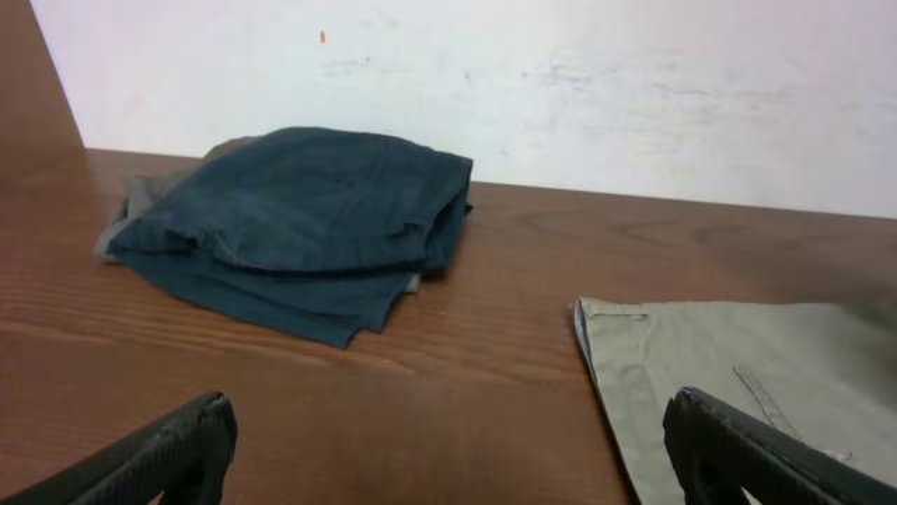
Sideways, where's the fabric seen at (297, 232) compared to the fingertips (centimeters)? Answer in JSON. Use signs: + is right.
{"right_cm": -13.2}
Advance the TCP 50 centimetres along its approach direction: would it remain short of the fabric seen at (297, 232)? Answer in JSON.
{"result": false}
